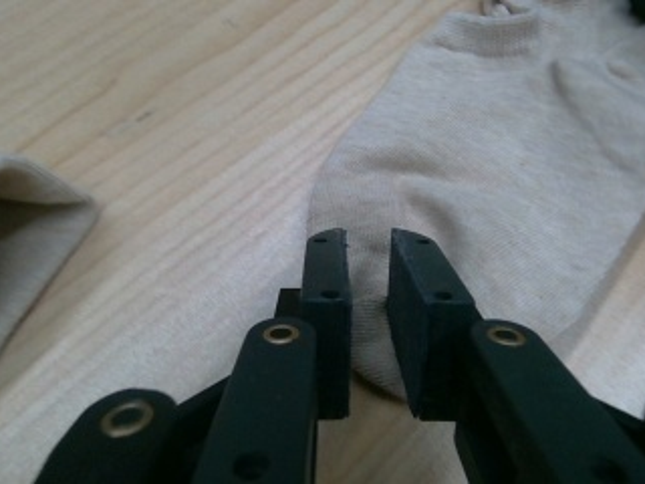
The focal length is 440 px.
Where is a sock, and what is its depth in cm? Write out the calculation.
Pixel: (506, 154)
Edges: (372, 104), (623, 245)
Apparent span = √((623 − 372)² + (245 − 104)²) = 288 px
Actual span ≈ 7.9 cm
Distance from the camera = focal length × actual span ÷ apparent span = 440 × 7.9 ÷ 288 = 12.1 cm
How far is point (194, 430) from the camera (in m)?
0.063
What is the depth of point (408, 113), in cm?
13.0
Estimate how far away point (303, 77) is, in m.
0.150
